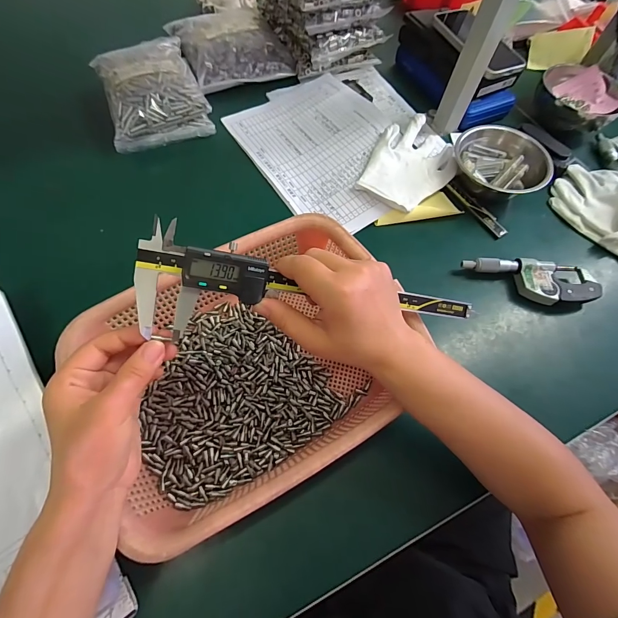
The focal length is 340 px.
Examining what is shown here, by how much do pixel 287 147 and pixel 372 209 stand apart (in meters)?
0.179

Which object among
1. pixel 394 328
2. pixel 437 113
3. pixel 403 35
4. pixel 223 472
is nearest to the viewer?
pixel 394 328

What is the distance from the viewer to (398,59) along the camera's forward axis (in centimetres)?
61.2

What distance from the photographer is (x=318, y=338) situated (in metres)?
0.245

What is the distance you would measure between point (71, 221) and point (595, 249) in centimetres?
82.0

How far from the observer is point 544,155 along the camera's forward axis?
45.7 cm

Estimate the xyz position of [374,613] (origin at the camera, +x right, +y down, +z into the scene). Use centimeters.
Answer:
(6.6, 30.8, 35.2)

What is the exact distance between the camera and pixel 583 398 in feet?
1.179

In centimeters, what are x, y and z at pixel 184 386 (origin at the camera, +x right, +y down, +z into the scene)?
(-12.5, 7.7, 34.3)

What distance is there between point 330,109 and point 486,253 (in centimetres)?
34.1

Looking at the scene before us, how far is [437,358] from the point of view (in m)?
0.262

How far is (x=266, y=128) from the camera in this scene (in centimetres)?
54.1

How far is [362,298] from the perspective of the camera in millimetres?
227

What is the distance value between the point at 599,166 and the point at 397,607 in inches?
26.80

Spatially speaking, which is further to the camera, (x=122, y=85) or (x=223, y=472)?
(x=122, y=85)

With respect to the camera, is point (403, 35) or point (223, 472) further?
point (403, 35)

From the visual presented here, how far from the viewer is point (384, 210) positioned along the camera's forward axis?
459mm

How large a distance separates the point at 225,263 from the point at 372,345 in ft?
0.391

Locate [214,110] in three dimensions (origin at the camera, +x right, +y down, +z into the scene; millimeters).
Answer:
(-154, -324, 544)

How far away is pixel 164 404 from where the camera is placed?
33.4 centimetres

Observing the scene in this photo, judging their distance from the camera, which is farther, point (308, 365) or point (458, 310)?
point (308, 365)

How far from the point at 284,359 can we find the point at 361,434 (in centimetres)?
12.0

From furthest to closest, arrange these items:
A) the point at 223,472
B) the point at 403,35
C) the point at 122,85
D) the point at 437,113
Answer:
the point at 403,35 → the point at 437,113 → the point at 122,85 → the point at 223,472
